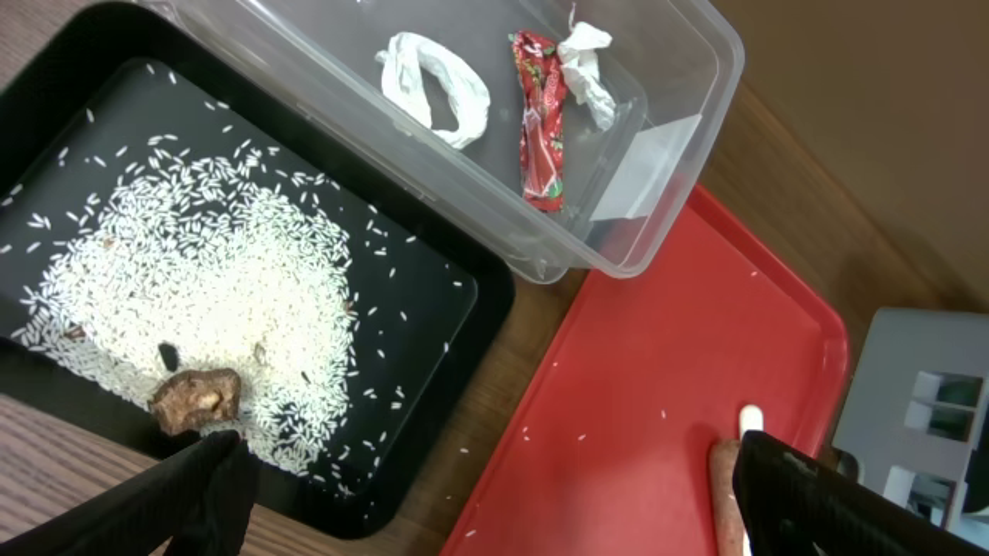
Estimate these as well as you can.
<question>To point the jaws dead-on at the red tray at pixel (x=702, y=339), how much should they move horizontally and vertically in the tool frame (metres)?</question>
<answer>It's 0.178 m right and 0.162 m down in the gripper's frame.</answer>
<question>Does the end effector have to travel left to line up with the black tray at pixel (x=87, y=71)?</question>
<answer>Yep.</answer>
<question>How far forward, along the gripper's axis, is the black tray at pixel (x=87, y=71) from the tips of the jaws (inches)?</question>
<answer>Roughly 8.2 in ahead of the tips.</answer>
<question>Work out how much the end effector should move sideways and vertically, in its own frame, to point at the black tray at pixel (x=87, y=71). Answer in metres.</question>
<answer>Move 0.211 m left and 0.056 m up.</answer>
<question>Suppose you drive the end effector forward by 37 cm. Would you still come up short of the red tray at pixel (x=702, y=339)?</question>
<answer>Nope.</answer>
